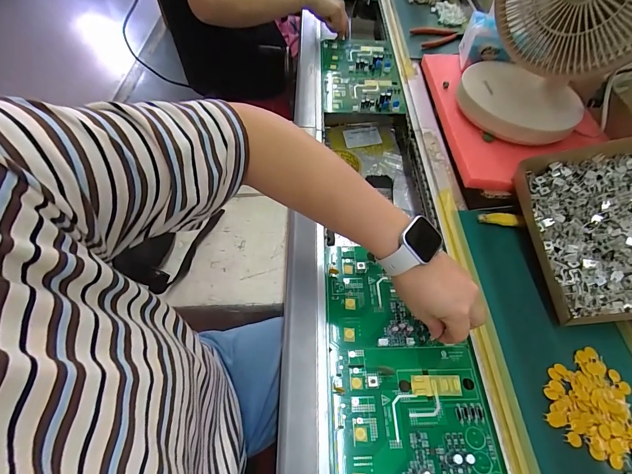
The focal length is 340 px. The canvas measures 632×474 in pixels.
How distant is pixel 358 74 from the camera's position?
0.690 metres

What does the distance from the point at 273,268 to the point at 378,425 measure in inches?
16.07

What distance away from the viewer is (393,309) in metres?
0.401

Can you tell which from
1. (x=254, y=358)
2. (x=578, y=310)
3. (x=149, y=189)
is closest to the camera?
(x=149, y=189)

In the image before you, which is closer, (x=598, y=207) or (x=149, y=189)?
(x=149, y=189)

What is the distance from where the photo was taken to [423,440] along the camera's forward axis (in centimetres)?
32.1

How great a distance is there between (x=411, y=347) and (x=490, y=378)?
86mm

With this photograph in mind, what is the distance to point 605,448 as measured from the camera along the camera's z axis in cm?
30.7

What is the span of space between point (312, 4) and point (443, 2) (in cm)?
37.2

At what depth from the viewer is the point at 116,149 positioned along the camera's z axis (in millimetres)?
244

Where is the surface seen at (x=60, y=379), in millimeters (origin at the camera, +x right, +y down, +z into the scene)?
(-143, 80, 193)

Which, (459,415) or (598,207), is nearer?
(459,415)

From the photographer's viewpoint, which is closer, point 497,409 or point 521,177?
point 497,409

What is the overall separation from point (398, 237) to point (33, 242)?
10.12 inches

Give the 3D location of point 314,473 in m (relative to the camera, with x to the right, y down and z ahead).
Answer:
(-0.001, 0.212, 0.297)

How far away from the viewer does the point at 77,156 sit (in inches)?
8.83

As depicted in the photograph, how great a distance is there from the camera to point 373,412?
0.336m

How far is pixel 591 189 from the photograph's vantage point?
1.397 ft

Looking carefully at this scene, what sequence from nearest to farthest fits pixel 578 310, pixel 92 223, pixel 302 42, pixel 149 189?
1. pixel 92 223
2. pixel 149 189
3. pixel 578 310
4. pixel 302 42

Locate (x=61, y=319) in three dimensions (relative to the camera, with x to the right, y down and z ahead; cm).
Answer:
(-15.5, 5.1, 21.1)

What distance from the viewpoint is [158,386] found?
0.250 m

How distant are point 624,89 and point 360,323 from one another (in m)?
0.796

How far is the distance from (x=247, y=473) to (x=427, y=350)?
1.400 ft
